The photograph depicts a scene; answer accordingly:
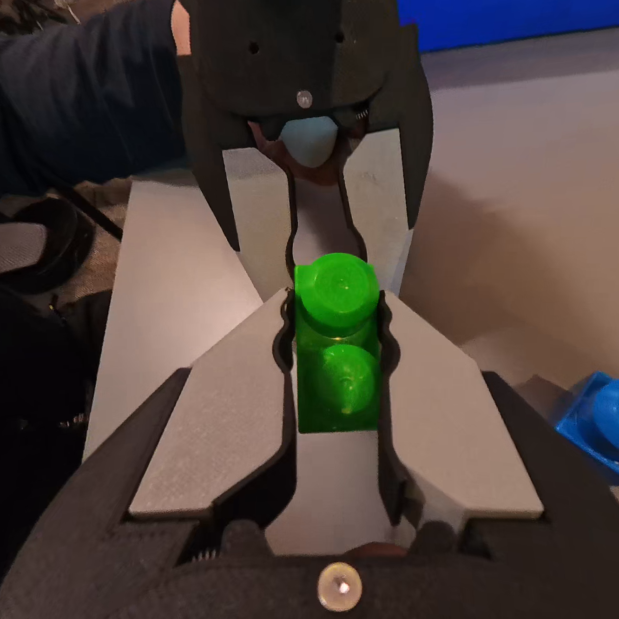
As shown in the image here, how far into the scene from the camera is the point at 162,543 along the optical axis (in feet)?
0.190

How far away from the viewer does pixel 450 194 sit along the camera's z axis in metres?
0.238

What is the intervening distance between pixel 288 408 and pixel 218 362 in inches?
1.01

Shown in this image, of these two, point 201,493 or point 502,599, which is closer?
point 502,599

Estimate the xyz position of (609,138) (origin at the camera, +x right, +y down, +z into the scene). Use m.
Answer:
(0.186, -0.104, 0.222)

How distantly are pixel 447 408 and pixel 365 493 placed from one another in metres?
0.120

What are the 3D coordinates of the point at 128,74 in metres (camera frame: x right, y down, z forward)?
(-0.118, -0.153, 0.268)

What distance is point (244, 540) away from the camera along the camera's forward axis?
0.057 m

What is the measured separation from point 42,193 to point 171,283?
0.657 feet

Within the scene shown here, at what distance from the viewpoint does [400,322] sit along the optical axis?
0.111 meters

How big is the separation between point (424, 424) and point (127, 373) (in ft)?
0.729

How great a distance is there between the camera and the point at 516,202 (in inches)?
8.72

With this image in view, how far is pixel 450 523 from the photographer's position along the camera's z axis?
0.060 metres

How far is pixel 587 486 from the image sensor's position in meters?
0.061

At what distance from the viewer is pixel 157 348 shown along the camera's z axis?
25.0cm

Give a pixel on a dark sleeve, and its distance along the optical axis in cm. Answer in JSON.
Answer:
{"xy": [37, 96], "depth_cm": 29.4}
